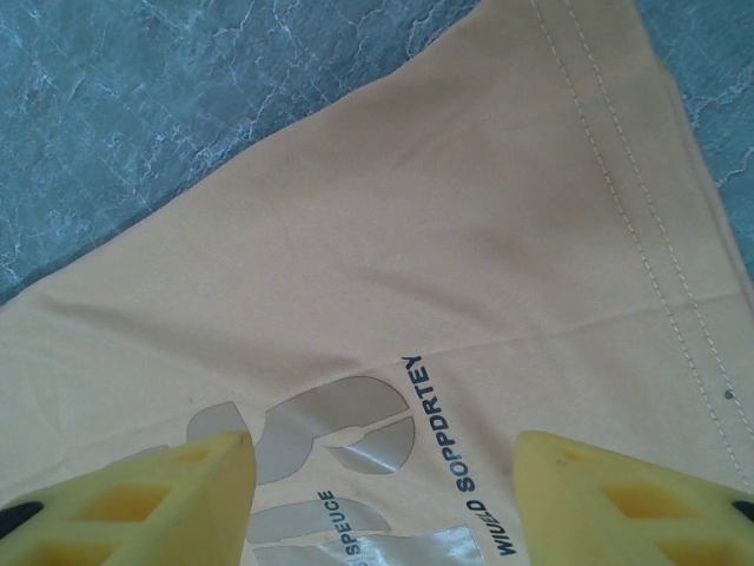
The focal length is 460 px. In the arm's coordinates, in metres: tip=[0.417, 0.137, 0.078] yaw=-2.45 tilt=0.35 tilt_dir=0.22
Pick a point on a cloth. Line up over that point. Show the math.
Cloth: pixel (483, 252)
Where the gripper would land: (440, 339)
Error right in the image ≈ 0.011 m
Error up in the image ≈ 0.029 m
Image right, in the arm's axes = (cos(yaw), sin(yaw)) = (cos(-2.45), sin(-2.45)) = (-0.770, -0.638)
Image up, in the arm's axes = (-sin(yaw), cos(yaw)) = (0.638, -0.770)
Move = error right × image right + error up × image up = 0.011 × (-0.770, -0.638) + 0.029 × (0.638, -0.770) = (0.010, -0.029) m
Goal = tip + move = (0.417, 0.137) + (0.010, -0.029) = (0.427, 0.108) m
Length of the move = √(0.010² + (-0.029)²) = 0.031 m
Lined up before the move (within 0.02 m)? 0.031 ≥ 0.02, so no
